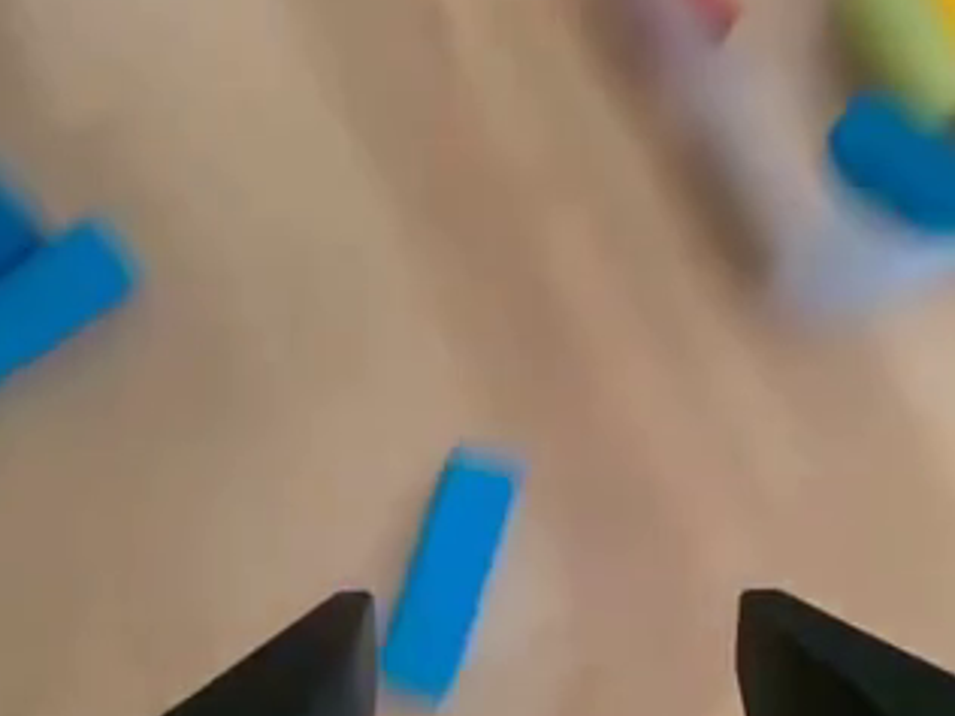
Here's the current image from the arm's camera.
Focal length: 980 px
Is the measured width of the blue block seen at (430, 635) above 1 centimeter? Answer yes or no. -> Yes.
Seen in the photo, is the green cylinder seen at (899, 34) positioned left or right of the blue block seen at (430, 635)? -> Right.
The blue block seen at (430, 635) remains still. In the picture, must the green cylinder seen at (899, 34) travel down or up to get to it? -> Down.
